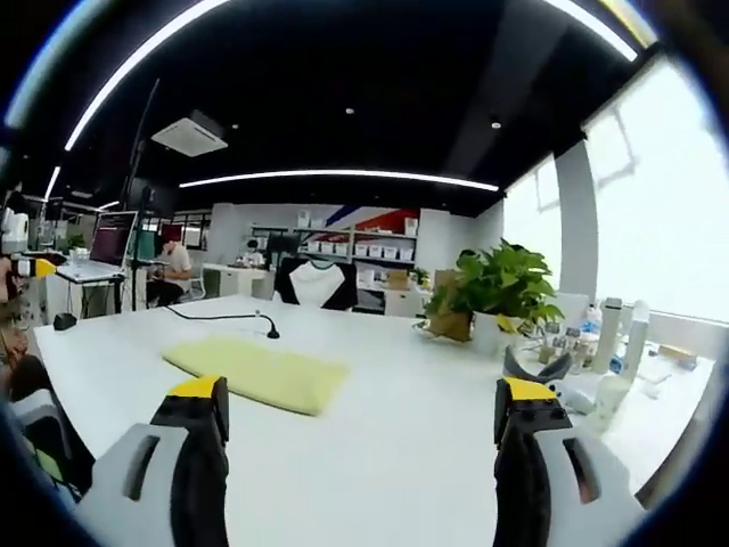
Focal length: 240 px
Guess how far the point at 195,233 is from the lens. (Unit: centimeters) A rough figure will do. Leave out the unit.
513
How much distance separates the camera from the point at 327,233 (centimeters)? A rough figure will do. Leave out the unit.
550
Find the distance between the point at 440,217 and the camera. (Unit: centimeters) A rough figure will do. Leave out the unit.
531
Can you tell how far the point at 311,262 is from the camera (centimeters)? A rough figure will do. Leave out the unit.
139
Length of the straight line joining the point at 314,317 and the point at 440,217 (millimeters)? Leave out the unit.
4988
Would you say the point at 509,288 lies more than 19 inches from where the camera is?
Yep.
